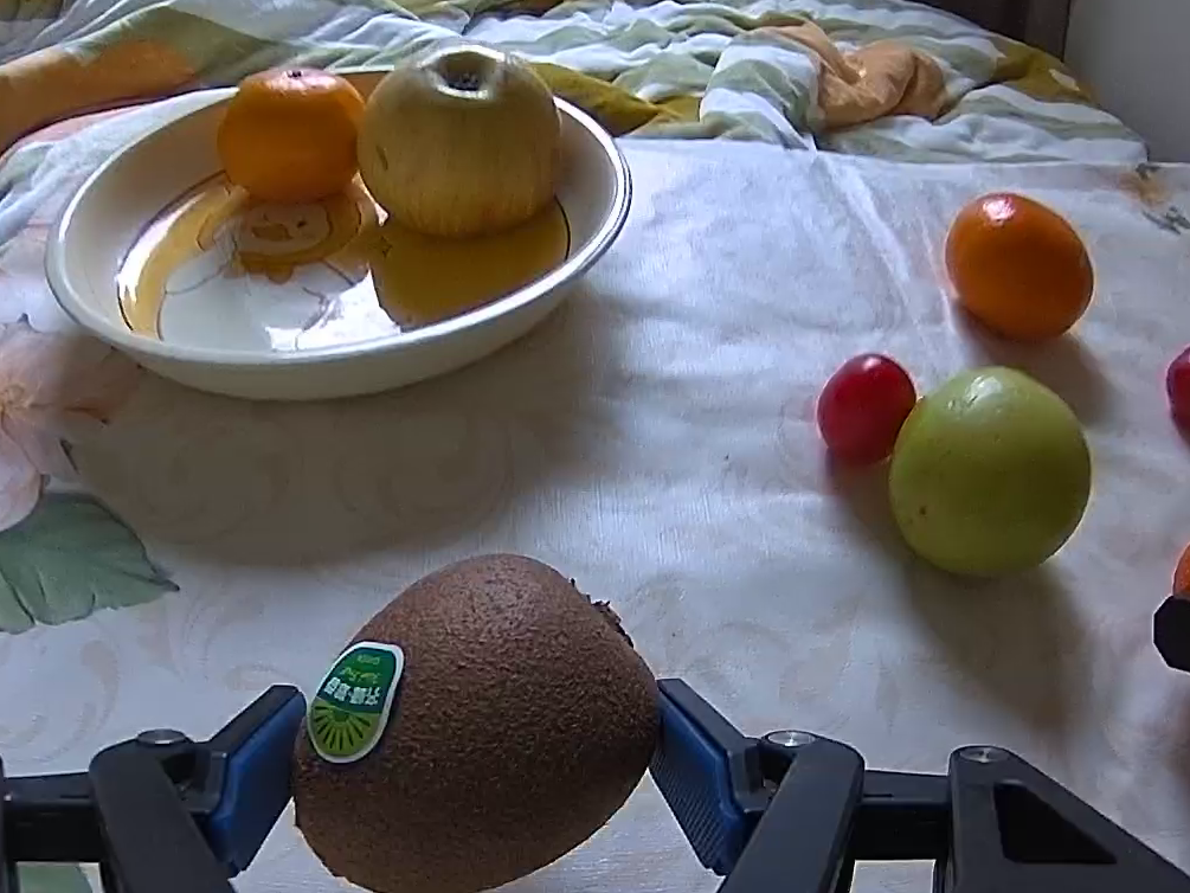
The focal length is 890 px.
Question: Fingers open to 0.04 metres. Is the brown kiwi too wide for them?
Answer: yes

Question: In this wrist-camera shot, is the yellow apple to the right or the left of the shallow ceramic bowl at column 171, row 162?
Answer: right

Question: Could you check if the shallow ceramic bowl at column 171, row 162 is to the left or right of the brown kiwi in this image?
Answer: left

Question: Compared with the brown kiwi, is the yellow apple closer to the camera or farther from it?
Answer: farther

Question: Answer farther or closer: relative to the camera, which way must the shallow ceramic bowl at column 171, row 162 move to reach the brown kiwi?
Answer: closer

